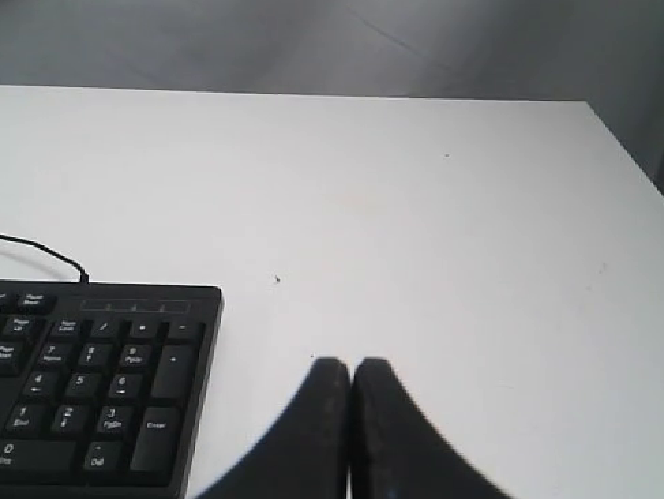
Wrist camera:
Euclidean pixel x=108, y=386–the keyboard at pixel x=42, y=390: 0.028 m
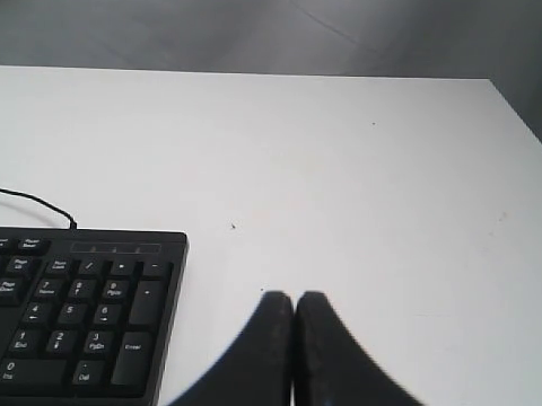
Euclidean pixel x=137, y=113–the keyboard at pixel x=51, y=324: 0.316 m
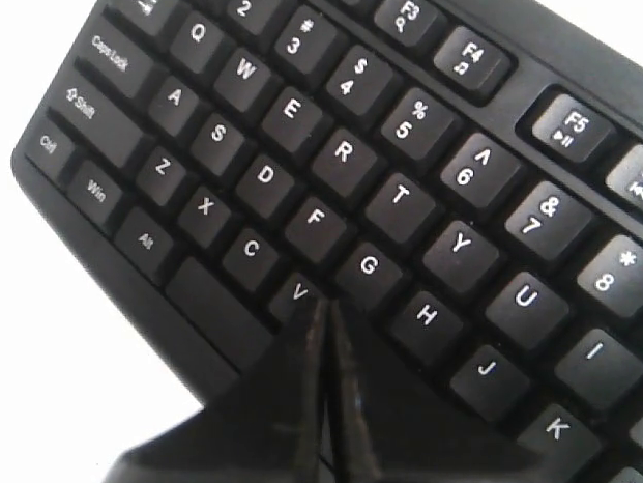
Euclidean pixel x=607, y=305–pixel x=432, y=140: 0.054 m
